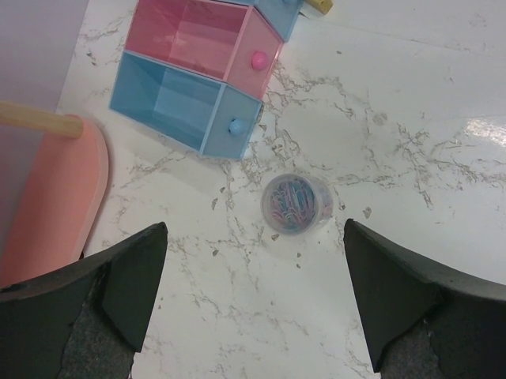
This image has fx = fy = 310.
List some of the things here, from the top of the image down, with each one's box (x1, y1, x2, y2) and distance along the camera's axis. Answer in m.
1. pink drawer: [126, 0, 283, 99]; 0.382 m
2. blue drawer: [110, 52, 262, 159]; 0.396 m
3. pink tray: [0, 119, 108, 287]; 0.493 m
4. clear paper clip container: [262, 174, 333, 235]; 0.297 m

